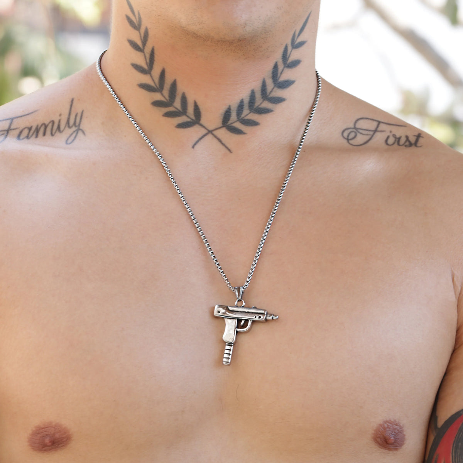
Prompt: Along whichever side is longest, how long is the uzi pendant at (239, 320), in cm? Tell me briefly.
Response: Somewhere around 4.8cm.

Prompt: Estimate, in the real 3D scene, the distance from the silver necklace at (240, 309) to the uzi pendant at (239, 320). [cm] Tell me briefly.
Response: Around 0.7cm, point to point.

